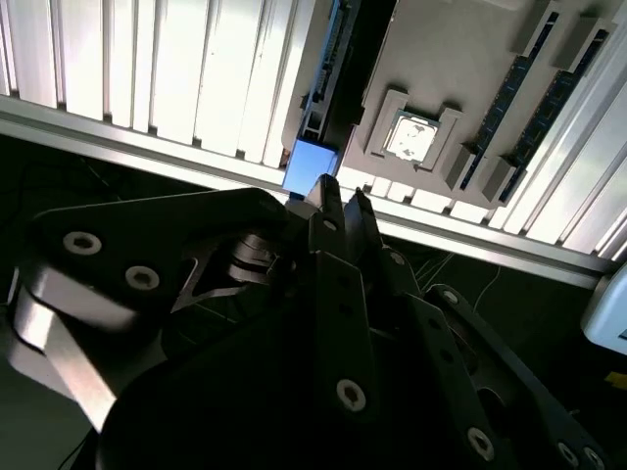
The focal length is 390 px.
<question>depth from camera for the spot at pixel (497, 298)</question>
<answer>approx. 148.3 centimetres</answer>
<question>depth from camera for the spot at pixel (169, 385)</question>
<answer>approx. 6.0 centimetres</answer>
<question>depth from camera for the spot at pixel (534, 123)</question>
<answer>approx. 30.6 centimetres</answer>
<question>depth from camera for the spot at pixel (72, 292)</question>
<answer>approx. 6.6 centimetres</answer>
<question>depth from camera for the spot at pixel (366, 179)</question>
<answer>approx. 35.5 centimetres</answer>
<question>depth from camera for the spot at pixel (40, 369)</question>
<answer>approx. 8.1 centimetres</answer>
